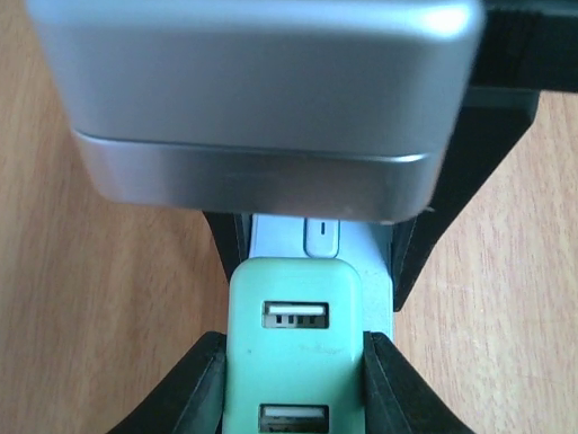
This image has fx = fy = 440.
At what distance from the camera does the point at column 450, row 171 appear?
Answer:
about 102 millimetres
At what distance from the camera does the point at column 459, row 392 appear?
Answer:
about 158 millimetres
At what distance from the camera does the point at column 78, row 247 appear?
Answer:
about 164 millimetres
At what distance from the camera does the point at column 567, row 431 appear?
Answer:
about 157 millimetres
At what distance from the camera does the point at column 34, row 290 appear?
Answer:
about 161 millimetres
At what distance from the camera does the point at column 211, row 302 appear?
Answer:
about 162 millimetres
